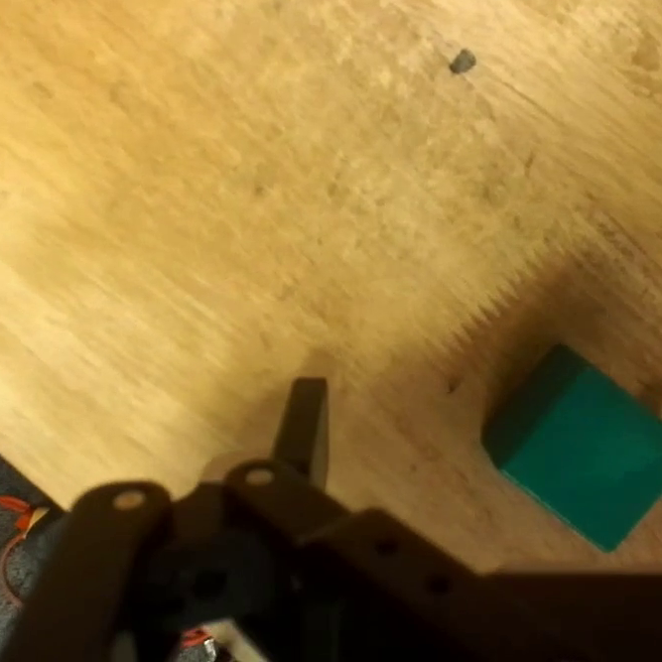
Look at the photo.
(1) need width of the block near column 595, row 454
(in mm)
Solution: approximately 41 millimeters
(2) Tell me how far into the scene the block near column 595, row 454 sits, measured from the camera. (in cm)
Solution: approximately 16.1 centimeters
